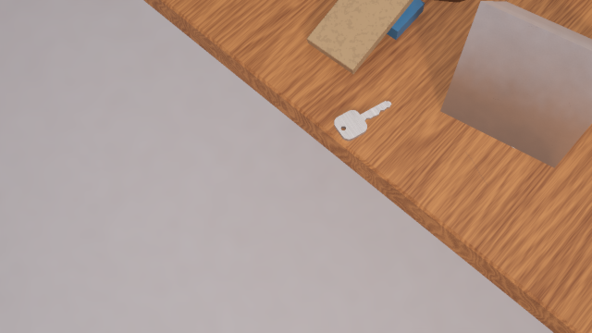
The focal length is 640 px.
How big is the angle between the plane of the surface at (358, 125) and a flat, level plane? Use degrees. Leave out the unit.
0
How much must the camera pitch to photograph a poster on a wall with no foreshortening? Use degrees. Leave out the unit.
66
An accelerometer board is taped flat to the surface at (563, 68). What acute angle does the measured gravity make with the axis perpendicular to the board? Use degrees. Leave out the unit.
90
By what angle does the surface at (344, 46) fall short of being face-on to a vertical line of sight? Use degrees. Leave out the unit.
13
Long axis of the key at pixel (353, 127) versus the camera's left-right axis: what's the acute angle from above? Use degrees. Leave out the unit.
31
